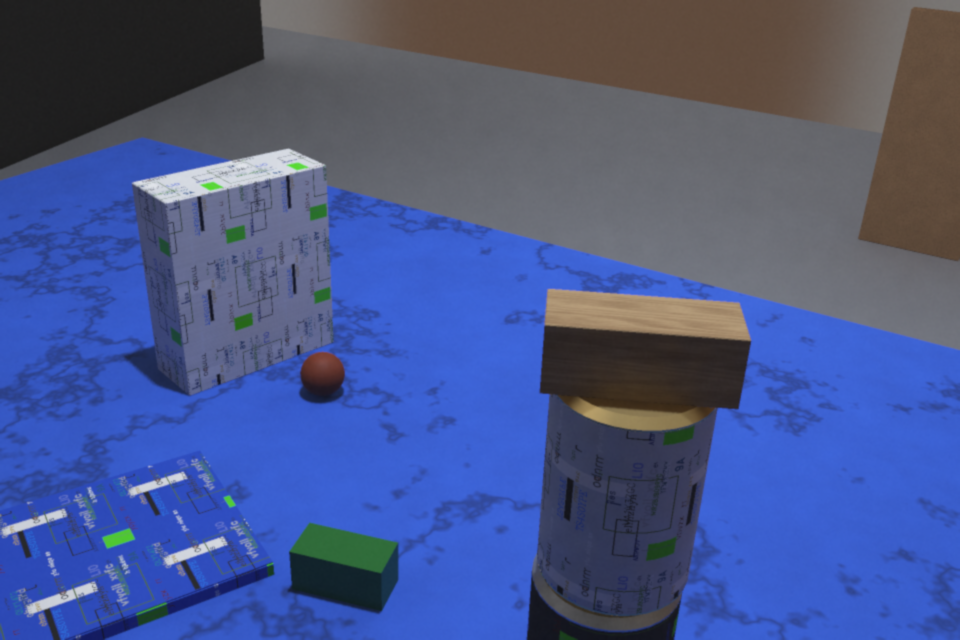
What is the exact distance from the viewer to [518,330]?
3.276 ft

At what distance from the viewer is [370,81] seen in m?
5.23

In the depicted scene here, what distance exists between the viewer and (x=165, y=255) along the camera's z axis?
0.81 meters

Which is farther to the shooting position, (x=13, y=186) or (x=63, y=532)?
(x=13, y=186)

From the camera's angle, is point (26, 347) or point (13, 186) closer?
point (26, 347)

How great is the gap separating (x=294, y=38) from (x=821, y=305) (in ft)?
13.89

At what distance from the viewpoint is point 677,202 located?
3.74m

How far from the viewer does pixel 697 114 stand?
191.40 inches

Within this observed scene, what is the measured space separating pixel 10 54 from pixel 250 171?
135.73 inches

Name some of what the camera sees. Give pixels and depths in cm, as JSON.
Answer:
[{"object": "can", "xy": [621, 500], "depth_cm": 41.2}]

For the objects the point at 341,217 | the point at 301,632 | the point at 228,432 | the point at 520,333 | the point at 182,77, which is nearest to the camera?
the point at 301,632

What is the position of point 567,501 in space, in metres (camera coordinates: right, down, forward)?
(0.039, 0.080, 0.428)

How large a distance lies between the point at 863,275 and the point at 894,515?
8.625 ft

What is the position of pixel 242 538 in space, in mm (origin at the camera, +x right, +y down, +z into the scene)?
(-168, 155, 686)

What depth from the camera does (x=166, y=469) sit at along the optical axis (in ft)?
2.47

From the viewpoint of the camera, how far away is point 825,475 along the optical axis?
79.4 centimetres

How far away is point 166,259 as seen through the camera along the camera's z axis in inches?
32.05

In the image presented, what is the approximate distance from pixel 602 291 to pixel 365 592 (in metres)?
0.54
